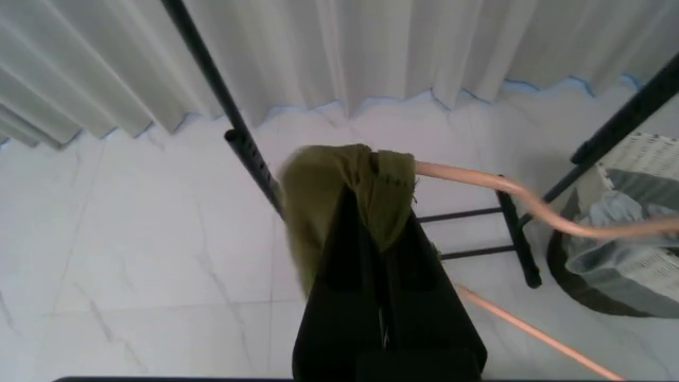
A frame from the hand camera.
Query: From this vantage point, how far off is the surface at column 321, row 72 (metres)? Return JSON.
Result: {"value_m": 1.351}
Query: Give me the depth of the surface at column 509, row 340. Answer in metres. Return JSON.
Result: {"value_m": 1.059}
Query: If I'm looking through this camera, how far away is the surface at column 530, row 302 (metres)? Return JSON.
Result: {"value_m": 1.099}
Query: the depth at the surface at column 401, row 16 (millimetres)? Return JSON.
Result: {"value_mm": 1114}
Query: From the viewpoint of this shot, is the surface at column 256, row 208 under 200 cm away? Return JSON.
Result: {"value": true}
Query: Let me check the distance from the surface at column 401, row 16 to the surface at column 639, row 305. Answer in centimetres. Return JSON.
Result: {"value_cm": 106.8}
